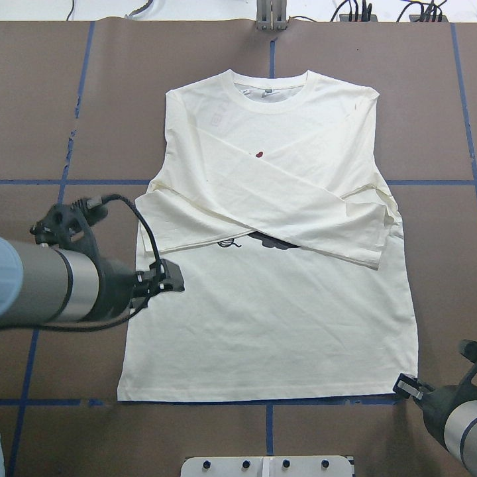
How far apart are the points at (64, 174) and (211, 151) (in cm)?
28.6
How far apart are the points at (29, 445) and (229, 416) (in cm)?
31.7
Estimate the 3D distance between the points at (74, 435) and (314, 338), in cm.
41.4
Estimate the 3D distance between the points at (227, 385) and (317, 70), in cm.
66.3
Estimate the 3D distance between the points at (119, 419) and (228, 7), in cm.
100.7
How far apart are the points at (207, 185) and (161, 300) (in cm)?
23.0
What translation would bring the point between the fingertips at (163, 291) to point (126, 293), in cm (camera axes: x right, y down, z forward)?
-0.7, -1.3, -13.9
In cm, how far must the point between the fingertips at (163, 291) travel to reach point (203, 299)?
14.7
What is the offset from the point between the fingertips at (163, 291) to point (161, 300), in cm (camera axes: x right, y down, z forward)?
-3.9, 3.2, 14.0
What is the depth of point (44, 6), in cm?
119.9
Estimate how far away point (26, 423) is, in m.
0.739
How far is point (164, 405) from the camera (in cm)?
75.5
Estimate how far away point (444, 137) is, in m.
0.939
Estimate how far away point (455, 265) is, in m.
0.848
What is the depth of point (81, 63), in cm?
99.4
